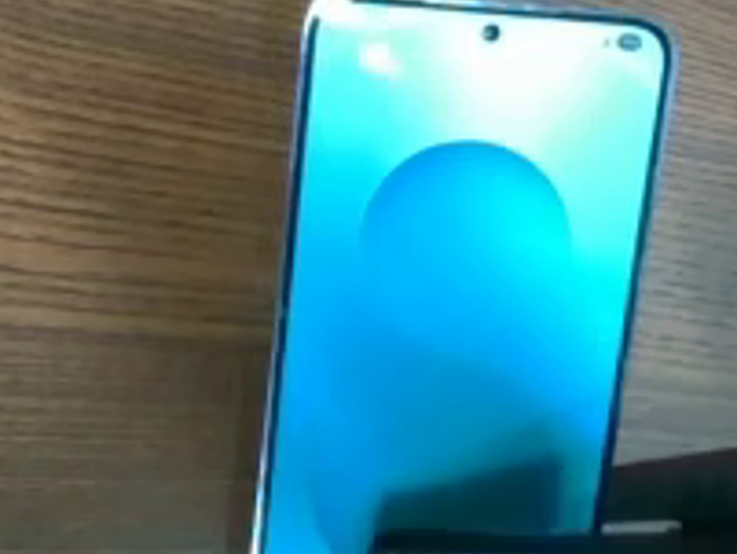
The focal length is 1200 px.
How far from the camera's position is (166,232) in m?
0.227

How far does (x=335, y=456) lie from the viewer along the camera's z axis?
22.5 cm

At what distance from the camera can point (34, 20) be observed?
0.206m

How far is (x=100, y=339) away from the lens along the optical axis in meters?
0.224

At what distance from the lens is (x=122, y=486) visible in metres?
0.233

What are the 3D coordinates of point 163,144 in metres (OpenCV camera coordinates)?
(-0.039, -0.025, 0.223)

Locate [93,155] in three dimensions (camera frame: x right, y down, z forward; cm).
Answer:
(-5.1, -2.2, 21.6)

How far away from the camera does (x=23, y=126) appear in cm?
20.8

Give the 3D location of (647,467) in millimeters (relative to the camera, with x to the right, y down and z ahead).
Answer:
(57, 40, 257)

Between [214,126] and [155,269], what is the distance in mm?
30

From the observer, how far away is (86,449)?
0.743 feet

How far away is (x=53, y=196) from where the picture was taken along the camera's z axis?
21.4cm

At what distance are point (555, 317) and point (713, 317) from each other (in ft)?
0.363

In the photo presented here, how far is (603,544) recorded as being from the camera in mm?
212
